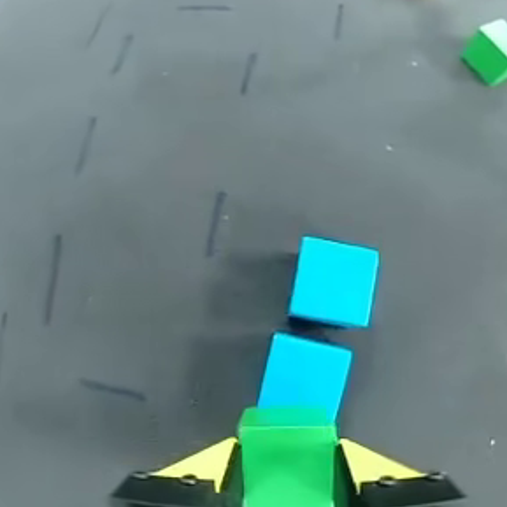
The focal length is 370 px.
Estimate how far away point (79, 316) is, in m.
0.16
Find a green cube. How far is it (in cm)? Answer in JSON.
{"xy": [499, 49], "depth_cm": 14.9}
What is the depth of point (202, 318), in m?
0.17
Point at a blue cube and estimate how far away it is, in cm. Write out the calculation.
Pixel: (334, 283)
Edge pixels: (295, 275), (374, 290)
Apparent size = √((374 − 295)² + (290 − 275)²) = 80 px
Physical size ≈ 3.1 cm
Distance from the camera = focal length × physical size ÷ apparent size = 370 × 3.1 ÷ 80 = 14.3 cm
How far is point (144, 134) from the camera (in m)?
0.17
